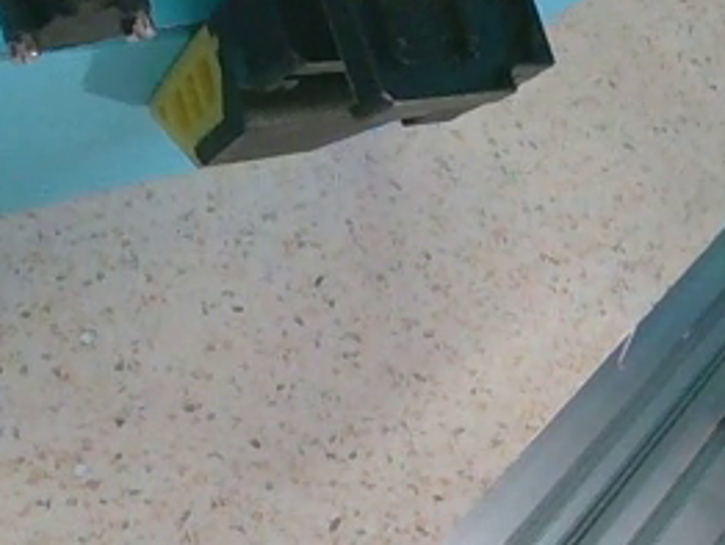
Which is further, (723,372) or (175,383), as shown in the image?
(723,372)

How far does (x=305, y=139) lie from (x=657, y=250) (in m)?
0.264

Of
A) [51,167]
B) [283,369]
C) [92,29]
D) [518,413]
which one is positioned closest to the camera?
[92,29]

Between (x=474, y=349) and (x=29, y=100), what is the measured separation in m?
0.211

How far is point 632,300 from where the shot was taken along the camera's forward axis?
1.491 ft

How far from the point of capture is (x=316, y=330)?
1.243 feet

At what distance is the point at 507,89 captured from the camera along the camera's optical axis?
8.61 inches

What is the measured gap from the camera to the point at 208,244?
370 mm

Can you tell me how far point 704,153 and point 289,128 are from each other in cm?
32.7

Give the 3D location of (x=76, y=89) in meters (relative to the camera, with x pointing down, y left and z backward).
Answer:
(-0.042, 0.066, -0.252)

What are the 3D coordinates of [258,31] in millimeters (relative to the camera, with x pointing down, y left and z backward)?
(-47, 20, -211)

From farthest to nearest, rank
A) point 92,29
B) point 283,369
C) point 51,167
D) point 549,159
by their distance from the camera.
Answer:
point 549,159 > point 283,369 > point 51,167 > point 92,29

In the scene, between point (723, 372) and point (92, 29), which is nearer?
point (92, 29)

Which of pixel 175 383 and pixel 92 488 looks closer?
pixel 92 488

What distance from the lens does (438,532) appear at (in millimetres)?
376

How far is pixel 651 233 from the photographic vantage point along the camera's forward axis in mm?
473

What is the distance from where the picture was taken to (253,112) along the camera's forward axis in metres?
0.222

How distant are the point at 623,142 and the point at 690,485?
15.4cm

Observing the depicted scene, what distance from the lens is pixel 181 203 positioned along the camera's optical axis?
370 millimetres

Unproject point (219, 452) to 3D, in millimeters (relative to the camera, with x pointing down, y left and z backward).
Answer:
(58, 46, -347)

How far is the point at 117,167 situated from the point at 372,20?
15.2 cm

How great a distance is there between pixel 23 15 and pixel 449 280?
263 millimetres

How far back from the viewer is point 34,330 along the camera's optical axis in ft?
1.091
